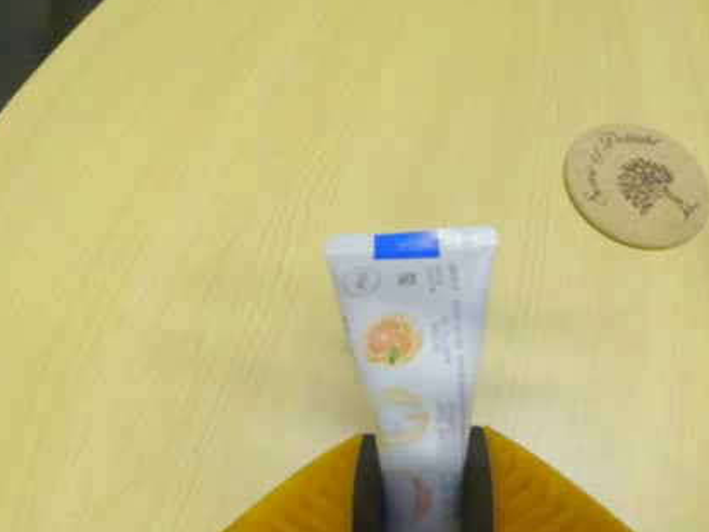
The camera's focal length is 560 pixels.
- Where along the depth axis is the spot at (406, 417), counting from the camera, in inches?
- 4.7 inches
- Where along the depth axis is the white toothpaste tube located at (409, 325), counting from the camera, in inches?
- 4.5 inches
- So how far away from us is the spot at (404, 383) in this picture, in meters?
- 0.119 meters
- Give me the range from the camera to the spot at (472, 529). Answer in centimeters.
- 10.0 centimeters
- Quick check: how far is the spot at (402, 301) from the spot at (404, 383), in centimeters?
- 2.2 centimeters
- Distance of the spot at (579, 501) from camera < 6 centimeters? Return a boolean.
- false
